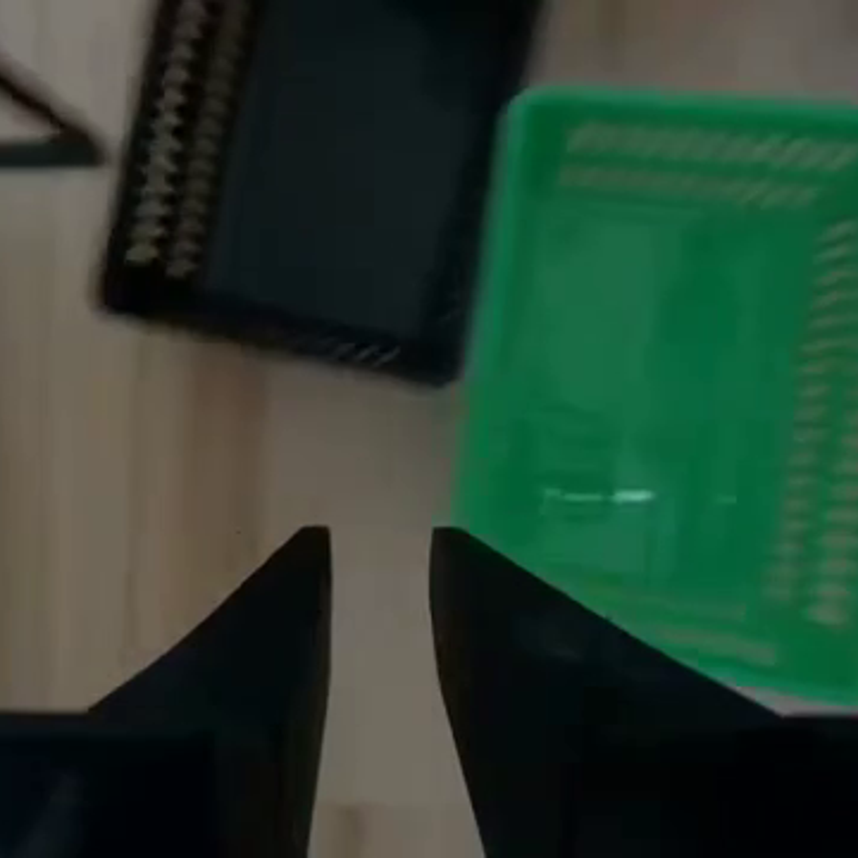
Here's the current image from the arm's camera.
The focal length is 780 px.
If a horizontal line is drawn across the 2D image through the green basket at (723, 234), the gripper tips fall below it.
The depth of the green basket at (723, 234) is 24.8cm.
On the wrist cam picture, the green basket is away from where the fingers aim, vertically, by 3.3cm up.
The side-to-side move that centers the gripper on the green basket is 11.9cm to the right.
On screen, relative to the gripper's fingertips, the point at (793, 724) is lower.
